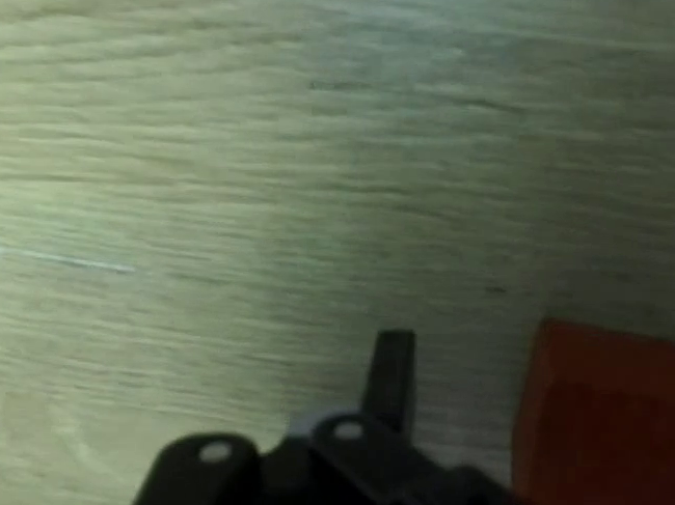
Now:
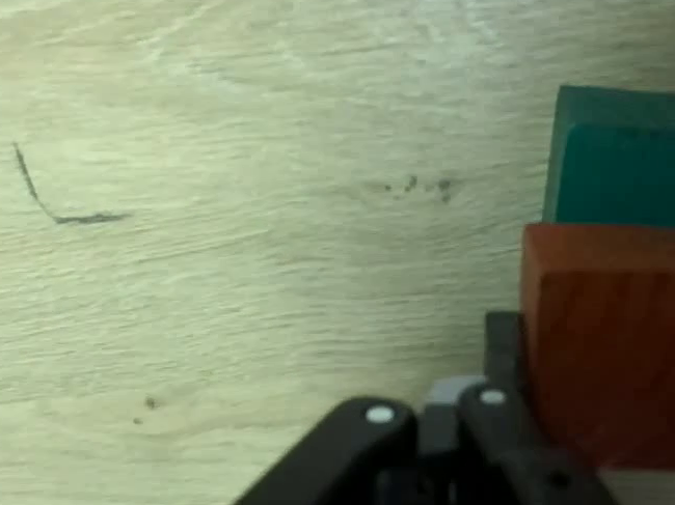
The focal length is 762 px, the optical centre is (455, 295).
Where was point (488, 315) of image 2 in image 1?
moved
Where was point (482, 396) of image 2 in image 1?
on the gripper
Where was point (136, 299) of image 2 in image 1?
out of view
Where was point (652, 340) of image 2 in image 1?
moved
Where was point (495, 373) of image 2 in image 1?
on the gripper
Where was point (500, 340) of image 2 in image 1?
on the gripper
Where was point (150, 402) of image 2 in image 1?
out of view
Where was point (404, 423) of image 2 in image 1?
on the gripper
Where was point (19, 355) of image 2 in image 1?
out of view
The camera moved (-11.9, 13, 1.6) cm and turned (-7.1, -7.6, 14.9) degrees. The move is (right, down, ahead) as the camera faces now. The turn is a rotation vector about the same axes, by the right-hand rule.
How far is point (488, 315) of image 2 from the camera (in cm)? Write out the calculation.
Same point in image 1: it moved, so can't triangulate
Depth ~ 16.4 cm
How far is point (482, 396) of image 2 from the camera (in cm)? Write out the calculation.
Same point in image 1: it moves with the camera, so can't triangulate
Depth ~ 12.7 cm
